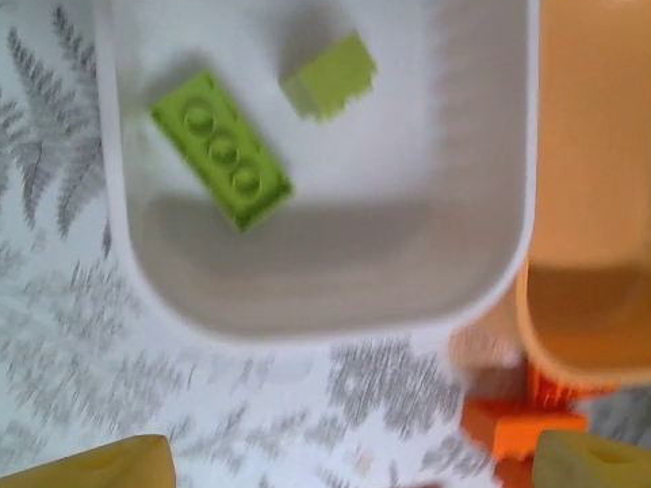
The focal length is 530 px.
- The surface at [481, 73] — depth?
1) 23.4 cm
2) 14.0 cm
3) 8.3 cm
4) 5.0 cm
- 1) 23.4 cm
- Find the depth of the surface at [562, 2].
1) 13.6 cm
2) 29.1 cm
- 2) 29.1 cm
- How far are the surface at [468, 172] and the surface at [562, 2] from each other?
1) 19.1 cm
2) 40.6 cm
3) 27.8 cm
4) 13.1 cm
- 4) 13.1 cm
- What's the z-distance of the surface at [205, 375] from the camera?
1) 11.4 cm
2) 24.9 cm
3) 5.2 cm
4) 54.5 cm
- 2) 24.9 cm
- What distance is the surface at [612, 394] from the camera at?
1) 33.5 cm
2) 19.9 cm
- 1) 33.5 cm
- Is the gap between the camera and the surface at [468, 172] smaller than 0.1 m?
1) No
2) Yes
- 1) No
